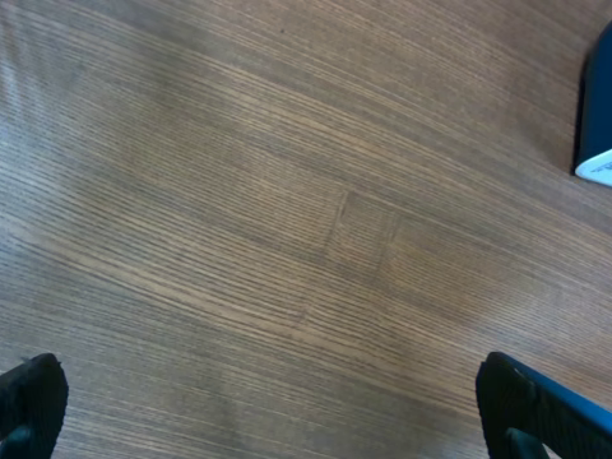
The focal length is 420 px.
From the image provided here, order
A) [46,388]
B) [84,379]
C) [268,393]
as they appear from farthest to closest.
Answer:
[268,393] > [84,379] > [46,388]

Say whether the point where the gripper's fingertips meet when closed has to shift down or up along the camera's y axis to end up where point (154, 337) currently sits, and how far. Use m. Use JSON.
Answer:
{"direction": "down", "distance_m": 0.022}

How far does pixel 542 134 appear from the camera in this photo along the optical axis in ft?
1.005

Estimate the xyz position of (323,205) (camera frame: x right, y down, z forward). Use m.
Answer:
(0.010, -0.014, 0.248)

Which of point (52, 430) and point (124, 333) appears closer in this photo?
point (52, 430)

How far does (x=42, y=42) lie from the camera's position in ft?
0.679

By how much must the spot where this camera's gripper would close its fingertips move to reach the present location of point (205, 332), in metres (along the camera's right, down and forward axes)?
(-0.046, 0.021, 0.124)

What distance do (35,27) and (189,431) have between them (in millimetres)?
228

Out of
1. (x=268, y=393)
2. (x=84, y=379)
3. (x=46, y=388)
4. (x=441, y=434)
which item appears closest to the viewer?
(x=46, y=388)

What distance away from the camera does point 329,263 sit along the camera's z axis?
245 millimetres

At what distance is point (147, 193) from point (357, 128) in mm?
132

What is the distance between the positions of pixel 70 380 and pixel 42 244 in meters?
0.070

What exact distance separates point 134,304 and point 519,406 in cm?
18.2

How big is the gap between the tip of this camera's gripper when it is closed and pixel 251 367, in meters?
0.138

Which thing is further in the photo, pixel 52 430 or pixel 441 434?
pixel 441 434

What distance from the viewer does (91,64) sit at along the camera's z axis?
0.701ft

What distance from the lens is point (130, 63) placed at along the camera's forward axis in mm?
220

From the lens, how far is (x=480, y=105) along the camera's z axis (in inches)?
11.47

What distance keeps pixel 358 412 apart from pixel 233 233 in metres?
0.126

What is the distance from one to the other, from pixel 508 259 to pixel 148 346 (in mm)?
233

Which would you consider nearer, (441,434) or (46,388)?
(46,388)

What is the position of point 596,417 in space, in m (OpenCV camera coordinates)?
(0.045, 0.029, 0.068)

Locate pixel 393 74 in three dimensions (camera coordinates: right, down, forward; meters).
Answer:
(0.056, -0.100, 0.272)

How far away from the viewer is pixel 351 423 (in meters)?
0.240

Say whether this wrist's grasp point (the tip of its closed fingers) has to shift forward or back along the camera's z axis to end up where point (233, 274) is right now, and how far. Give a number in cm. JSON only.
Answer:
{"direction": "forward", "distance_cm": 13.2}

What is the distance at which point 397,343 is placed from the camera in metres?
0.254

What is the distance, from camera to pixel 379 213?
25.9 centimetres
